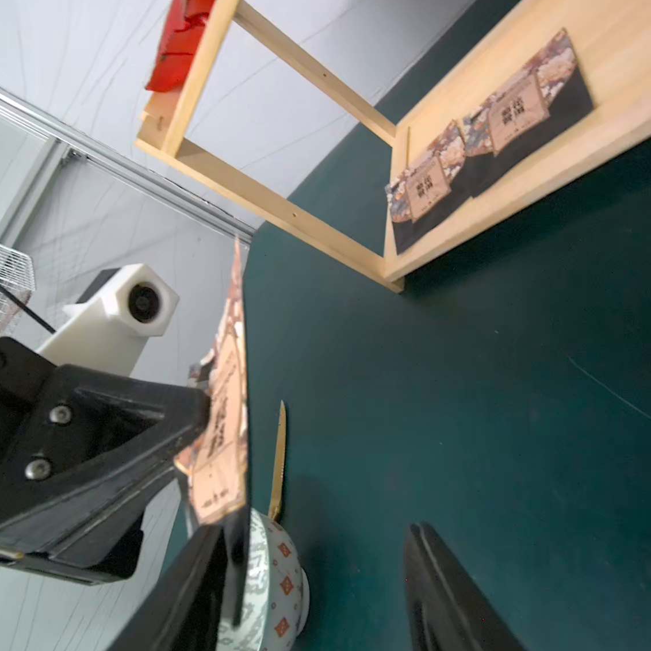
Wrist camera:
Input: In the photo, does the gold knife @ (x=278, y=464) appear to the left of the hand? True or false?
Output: true
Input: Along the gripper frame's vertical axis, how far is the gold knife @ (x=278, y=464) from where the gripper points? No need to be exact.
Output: down 0.21m
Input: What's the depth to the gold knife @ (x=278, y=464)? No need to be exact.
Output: 0.40m
